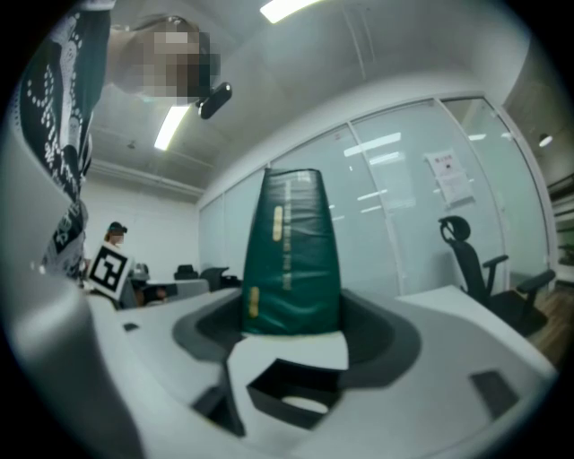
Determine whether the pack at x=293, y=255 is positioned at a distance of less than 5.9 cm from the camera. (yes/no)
no
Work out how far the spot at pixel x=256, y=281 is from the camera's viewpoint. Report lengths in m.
0.084 m
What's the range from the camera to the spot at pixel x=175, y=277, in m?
2.120 m
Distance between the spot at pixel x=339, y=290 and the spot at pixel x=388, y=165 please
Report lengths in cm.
131.7 cm
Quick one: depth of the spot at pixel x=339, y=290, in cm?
8.1 cm
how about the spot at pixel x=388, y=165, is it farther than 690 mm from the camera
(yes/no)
yes
